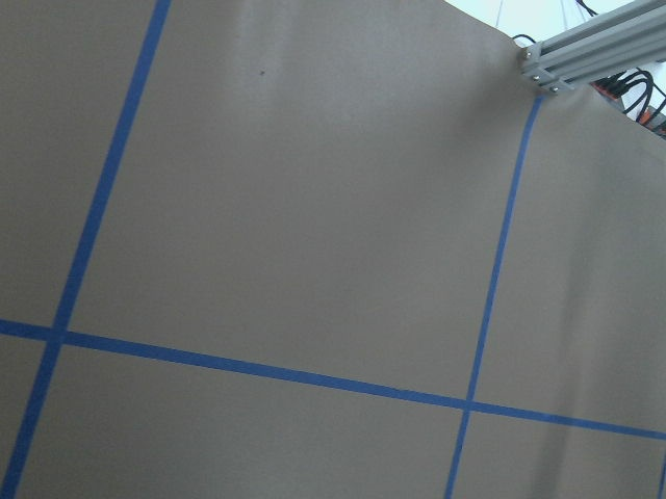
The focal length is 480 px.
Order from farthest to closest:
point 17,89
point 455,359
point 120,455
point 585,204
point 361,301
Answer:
point 585,204 > point 455,359 > point 361,301 > point 120,455 > point 17,89

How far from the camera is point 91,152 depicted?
0.36 meters

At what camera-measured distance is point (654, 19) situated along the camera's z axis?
1.359 feet

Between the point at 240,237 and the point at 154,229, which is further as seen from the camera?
the point at 240,237

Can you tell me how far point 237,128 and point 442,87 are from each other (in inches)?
8.79

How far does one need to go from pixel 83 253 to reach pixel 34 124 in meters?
0.10

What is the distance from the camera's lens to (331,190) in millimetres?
444

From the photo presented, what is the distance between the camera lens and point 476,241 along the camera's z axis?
1.709 feet

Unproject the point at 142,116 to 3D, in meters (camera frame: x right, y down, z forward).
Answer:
(-0.147, -0.104, 0.372)

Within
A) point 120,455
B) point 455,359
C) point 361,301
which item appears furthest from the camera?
point 455,359

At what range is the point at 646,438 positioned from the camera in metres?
0.66

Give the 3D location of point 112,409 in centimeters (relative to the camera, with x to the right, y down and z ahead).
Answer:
(-16.8, 12.0, 36.8)

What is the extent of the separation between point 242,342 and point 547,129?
424 mm

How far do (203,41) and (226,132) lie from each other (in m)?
0.07

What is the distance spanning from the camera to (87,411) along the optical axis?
360 mm

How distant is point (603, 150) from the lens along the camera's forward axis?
23.97 inches

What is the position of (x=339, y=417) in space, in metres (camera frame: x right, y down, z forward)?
(0.006, 0.156, 0.453)

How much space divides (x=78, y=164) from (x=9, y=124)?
50 mm

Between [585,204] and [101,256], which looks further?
[585,204]

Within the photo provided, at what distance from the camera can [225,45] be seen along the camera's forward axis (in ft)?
1.31

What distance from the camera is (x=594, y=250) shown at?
1.990 feet

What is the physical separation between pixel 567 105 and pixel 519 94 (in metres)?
0.08

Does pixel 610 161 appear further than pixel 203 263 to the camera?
Yes
